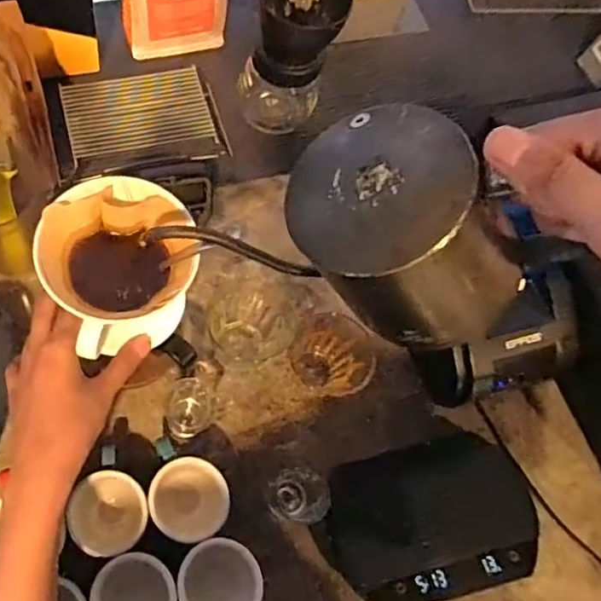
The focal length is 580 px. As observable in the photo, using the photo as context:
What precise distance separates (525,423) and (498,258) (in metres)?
0.305

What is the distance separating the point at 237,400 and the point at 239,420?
2.2 centimetres

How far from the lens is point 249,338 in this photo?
1.903 ft

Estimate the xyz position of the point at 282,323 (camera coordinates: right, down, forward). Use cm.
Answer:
(-2.5, 2.3, 58.4)

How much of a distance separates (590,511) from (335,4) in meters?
0.516

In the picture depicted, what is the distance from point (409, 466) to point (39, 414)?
0.343 metres

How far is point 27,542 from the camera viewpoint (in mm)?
342

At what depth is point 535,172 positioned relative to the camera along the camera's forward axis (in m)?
0.263

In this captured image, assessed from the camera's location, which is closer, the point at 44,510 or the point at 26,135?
the point at 44,510

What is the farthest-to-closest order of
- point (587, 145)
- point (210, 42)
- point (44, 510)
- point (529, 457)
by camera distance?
point (210, 42)
point (529, 457)
point (44, 510)
point (587, 145)

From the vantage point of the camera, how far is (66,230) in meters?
0.389

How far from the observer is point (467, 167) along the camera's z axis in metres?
0.278

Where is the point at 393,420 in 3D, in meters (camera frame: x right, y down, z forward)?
(0.078, 0.113, 0.581)

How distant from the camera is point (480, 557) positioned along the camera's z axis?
536mm

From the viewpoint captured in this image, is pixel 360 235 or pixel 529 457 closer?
pixel 360 235

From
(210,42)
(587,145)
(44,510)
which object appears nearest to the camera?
(587,145)

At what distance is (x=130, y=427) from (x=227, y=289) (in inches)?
6.58

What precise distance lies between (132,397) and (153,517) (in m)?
0.119

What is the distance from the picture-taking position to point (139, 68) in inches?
27.50

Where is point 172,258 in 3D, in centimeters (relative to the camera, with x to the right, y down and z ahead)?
(-10.0, -3.1, 42.6)

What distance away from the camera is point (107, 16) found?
2.163ft

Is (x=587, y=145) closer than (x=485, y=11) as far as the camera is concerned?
Yes

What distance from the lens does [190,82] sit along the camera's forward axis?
2.034 feet
